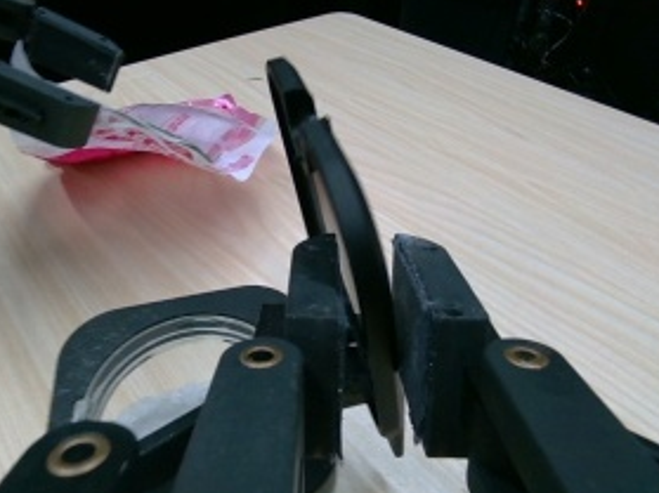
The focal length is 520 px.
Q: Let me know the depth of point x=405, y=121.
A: 43.5cm
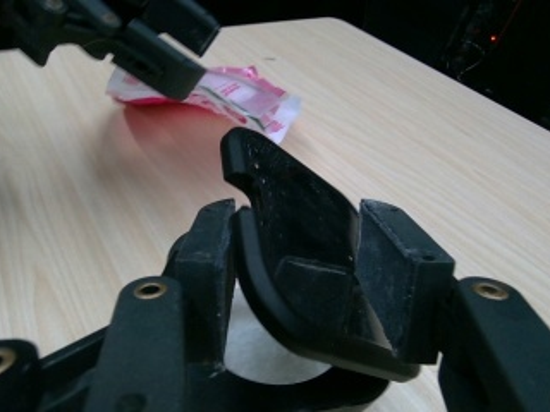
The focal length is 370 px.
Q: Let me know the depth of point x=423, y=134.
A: 39.5cm
